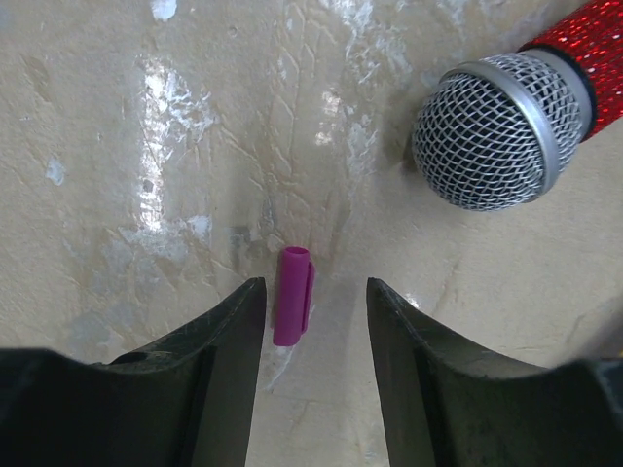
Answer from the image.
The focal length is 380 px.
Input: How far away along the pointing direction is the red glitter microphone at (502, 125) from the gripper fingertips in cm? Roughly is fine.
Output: 1 cm
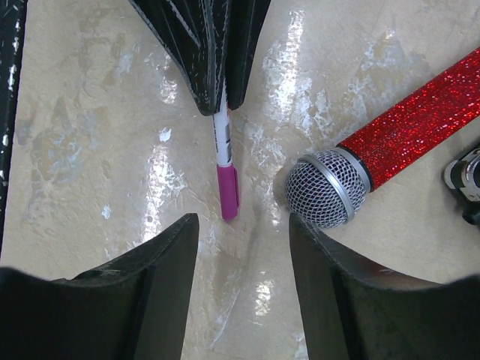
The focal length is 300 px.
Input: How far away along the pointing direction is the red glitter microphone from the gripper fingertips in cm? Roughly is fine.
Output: 3 cm
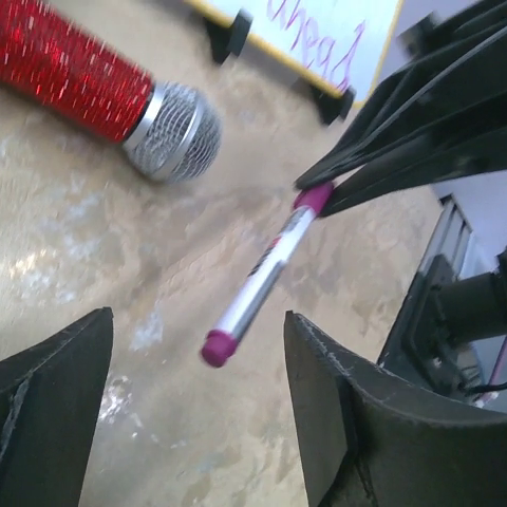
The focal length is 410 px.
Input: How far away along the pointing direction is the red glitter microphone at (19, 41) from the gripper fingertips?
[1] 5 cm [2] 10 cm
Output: [2]
